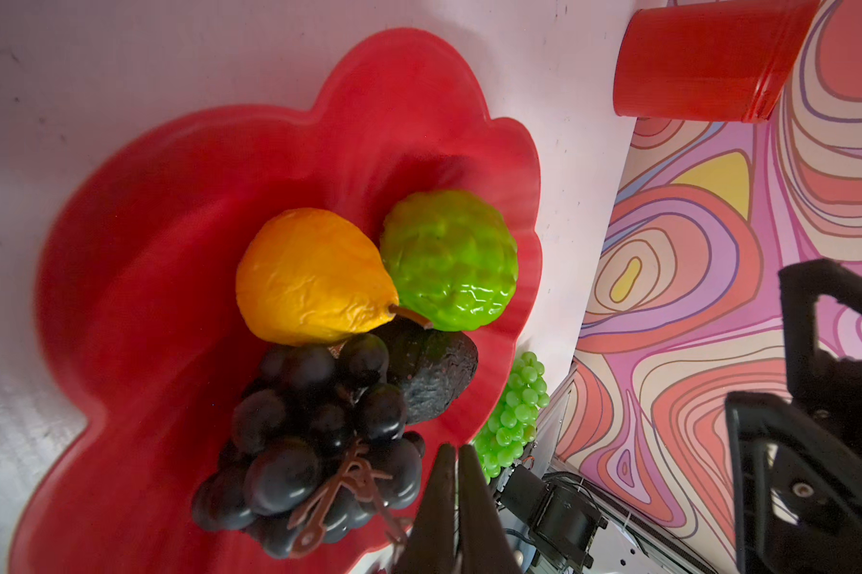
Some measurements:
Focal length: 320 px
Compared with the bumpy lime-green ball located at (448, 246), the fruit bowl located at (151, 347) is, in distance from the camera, closer.
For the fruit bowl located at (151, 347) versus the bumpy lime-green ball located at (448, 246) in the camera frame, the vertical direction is down.
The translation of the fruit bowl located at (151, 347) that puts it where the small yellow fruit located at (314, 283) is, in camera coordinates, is 36 mm right, 16 mm up and 20 mm forward.
